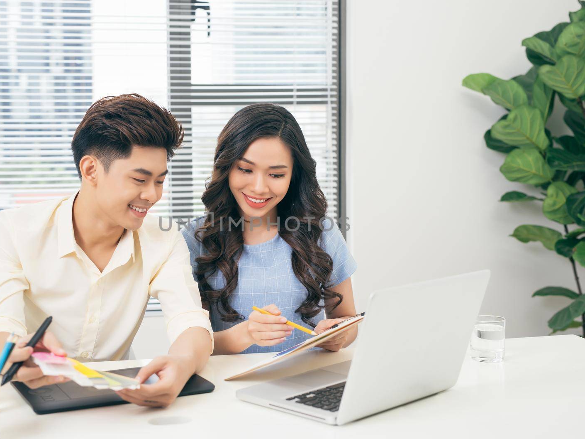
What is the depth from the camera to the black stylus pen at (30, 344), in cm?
102.0
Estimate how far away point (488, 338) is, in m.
1.440
